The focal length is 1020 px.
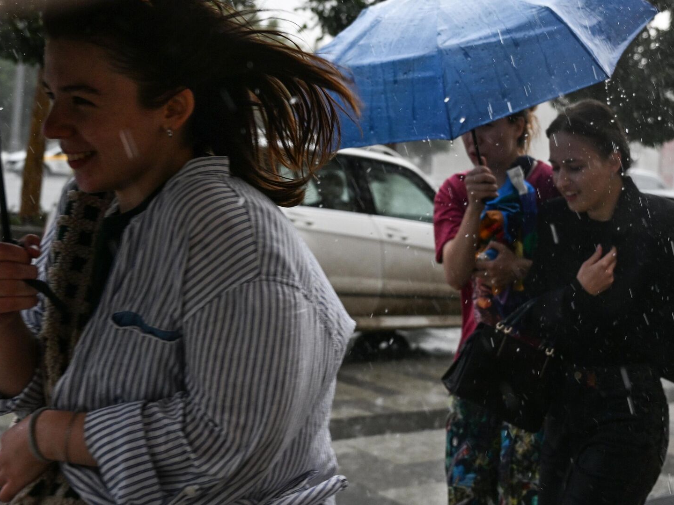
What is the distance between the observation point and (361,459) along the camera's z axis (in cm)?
577

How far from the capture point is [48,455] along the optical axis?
152 centimetres

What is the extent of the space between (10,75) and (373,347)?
4975 centimetres

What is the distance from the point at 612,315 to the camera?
2919 millimetres

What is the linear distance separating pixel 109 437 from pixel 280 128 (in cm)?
68

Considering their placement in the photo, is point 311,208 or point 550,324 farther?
point 311,208

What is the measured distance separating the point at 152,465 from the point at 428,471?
14.4ft

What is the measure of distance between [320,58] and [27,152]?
1002 cm

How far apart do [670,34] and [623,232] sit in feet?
37.7

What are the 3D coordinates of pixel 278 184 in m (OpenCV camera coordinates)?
(-0.11, -0.12, 1.84)

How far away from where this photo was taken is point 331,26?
28.6 ft

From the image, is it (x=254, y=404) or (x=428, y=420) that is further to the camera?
(x=428, y=420)

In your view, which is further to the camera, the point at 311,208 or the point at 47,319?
the point at 311,208

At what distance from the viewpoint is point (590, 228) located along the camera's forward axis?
3118mm

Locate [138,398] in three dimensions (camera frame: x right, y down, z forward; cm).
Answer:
(-29, 21, 149)

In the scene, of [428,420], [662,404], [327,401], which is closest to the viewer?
[327,401]

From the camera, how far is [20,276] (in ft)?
5.31

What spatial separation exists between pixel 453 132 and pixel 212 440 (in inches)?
88.0

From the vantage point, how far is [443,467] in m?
5.84

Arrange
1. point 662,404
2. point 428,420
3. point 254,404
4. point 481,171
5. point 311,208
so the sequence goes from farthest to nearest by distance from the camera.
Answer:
point 311,208 > point 428,420 > point 481,171 > point 662,404 > point 254,404

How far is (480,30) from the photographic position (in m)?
3.48

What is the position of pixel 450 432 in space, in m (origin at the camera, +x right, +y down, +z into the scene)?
(0.39, 0.62, 3.51)

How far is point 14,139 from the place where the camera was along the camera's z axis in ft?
179
